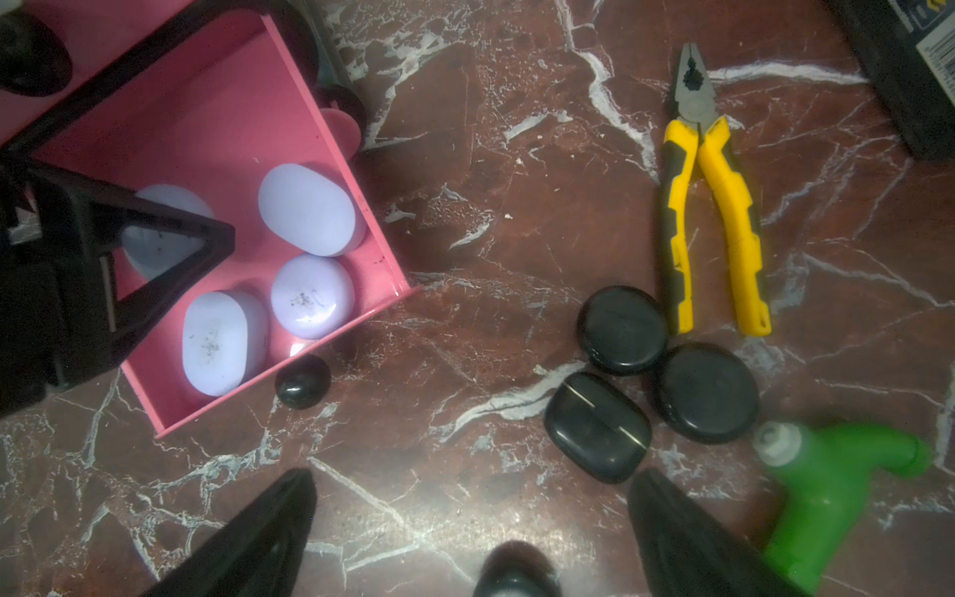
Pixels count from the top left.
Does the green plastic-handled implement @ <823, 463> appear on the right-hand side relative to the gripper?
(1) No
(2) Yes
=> (2)
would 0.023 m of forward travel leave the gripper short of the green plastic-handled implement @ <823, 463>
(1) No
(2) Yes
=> (2)
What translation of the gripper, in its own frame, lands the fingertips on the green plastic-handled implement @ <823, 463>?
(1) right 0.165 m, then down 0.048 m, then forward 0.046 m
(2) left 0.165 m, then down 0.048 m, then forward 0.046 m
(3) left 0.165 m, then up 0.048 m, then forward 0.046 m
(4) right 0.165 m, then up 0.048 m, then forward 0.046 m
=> (1)
